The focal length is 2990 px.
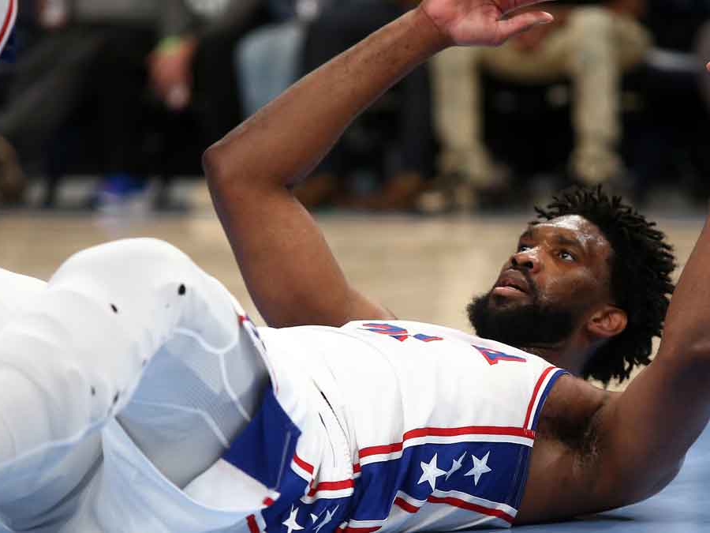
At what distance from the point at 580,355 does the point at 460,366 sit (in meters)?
0.58

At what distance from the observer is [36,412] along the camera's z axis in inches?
119

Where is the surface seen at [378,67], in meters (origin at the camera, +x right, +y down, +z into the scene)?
(0.04, -0.31, 4.68)

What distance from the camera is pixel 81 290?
3.22 m

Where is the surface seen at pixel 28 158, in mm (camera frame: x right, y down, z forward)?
(-2108, -697, 19285)

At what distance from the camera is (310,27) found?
16.7 m

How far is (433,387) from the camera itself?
3905mm

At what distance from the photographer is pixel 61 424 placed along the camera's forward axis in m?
3.08

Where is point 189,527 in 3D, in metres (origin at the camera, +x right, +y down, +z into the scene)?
(-0.19, 0.31, 3.52)

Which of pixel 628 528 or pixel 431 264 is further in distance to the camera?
pixel 431 264

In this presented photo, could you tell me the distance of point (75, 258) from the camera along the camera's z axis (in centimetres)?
331

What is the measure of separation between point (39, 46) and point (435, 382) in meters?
15.1

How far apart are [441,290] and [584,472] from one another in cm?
582

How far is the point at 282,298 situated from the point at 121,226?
11498 millimetres

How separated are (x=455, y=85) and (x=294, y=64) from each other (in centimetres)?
149

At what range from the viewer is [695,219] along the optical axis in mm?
15620

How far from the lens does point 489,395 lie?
3.95m

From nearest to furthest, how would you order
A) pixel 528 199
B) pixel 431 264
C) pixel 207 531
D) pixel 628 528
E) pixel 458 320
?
pixel 207 531, pixel 628 528, pixel 458 320, pixel 431 264, pixel 528 199

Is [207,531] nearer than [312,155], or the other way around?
[207,531]

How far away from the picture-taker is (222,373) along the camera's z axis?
11.4 ft

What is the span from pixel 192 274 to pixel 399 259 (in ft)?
28.9

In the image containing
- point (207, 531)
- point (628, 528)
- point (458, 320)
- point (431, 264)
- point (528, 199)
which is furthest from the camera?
point (528, 199)

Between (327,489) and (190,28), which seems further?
(190,28)
